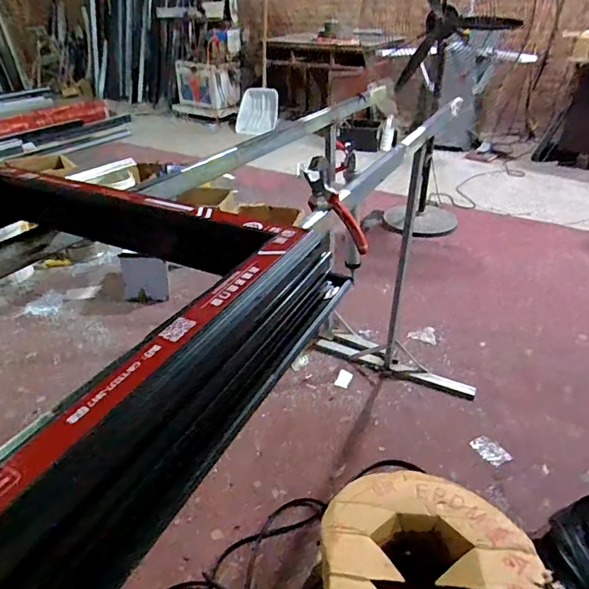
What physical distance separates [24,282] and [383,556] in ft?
7.02

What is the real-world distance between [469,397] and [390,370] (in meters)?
0.29

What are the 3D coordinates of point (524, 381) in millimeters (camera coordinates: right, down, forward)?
(870, 330, 1705)

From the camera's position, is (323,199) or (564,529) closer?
(323,199)

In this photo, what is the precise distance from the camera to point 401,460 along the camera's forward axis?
1366mm

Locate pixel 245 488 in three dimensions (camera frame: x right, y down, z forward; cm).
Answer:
(-13.8, 55.0, 127.3)

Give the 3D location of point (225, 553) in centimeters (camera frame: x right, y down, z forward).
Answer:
(-17.4, 65.0, 112.9)

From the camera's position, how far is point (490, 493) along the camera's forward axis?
1.26 metres

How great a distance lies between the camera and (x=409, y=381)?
1.63 metres

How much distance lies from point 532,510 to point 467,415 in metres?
0.36

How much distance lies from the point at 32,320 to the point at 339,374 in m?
1.39

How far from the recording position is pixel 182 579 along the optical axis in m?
1.08

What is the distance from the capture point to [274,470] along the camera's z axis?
4.341ft

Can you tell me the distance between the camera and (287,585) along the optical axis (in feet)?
3.50

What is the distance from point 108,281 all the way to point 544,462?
203.4 centimetres

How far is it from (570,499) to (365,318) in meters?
0.95

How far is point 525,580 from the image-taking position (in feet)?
2.98

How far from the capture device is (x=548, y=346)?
1.72 meters

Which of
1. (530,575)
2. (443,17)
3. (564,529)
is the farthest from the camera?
(443,17)

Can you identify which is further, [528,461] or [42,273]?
[42,273]

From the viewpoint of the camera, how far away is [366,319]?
1945 mm

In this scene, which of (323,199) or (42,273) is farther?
(42,273)

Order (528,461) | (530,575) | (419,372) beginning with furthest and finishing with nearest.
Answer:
(419,372) > (528,461) > (530,575)
